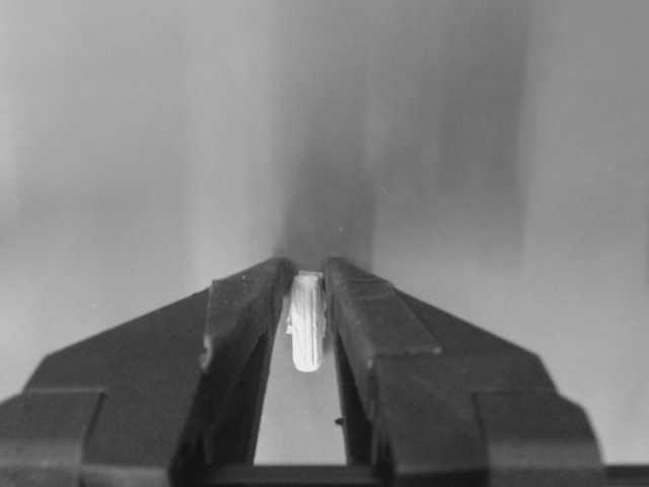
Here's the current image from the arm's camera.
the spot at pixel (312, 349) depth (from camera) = 18.4 centimetres
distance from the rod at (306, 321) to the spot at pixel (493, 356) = 9.8 centimetres
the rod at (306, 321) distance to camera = 18.2 centimetres
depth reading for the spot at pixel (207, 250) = 18.7 centimetres
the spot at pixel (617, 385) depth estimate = 19.1 centimetres
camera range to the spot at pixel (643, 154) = 17.5 centimetres
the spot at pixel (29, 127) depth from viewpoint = 18.0 centimetres
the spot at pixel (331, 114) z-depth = 17.6 centimetres
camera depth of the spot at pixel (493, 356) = 8.8 centimetres
